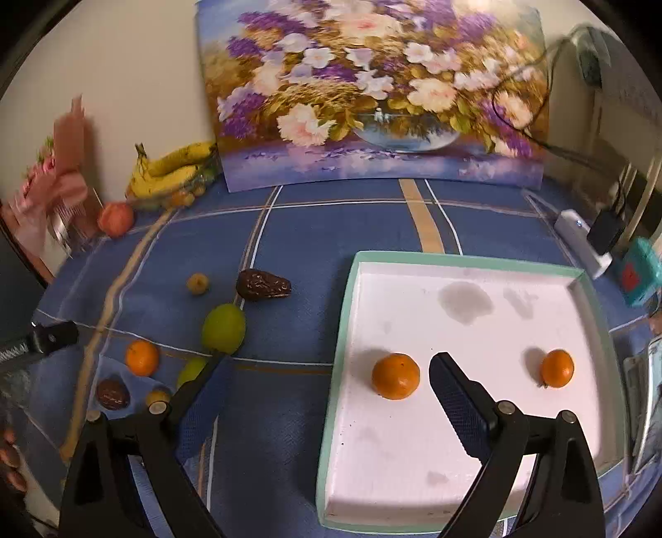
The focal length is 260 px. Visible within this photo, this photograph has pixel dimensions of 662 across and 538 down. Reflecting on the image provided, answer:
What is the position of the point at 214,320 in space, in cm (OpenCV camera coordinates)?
(-10.1, 3.1, 20.4)

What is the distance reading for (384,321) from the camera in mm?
221

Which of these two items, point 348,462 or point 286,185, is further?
point 286,185

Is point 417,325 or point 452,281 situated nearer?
point 417,325

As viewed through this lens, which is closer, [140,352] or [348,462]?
[348,462]

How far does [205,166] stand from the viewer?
39.8 centimetres

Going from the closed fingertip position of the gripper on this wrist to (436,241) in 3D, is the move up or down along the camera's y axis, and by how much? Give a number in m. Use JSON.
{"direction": "up", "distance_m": 0.085}

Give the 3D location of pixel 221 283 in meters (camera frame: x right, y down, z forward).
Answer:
(-0.123, -0.001, 0.272)

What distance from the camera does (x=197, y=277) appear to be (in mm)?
260

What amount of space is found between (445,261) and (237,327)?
0.673 ft

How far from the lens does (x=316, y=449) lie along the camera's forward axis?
16.1 cm

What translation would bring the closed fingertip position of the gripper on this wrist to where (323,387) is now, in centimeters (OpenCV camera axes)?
(-0.6, 4.7, 6.4)

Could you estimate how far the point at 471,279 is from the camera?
0.773 feet

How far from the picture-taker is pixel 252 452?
161 millimetres

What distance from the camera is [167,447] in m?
0.048

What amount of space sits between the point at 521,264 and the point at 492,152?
0.238 meters

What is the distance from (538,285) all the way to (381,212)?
21.9cm

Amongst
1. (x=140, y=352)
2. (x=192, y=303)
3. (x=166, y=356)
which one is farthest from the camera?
(x=192, y=303)

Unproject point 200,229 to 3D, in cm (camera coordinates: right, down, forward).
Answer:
(-19.7, -8.3, 34.3)

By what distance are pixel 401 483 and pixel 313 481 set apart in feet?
0.214

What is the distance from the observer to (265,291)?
239 mm

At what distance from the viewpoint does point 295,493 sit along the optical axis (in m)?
0.140

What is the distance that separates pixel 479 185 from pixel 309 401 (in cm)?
41.0

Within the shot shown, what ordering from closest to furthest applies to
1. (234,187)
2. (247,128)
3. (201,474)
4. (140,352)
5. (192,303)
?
1. (201,474)
2. (140,352)
3. (192,303)
4. (247,128)
5. (234,187)

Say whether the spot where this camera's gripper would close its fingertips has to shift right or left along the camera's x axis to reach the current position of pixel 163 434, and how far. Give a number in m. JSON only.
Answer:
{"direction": "left", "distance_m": 0.051}

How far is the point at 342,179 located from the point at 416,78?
20.9 centimetres

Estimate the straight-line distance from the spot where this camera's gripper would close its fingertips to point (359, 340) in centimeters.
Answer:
8.8
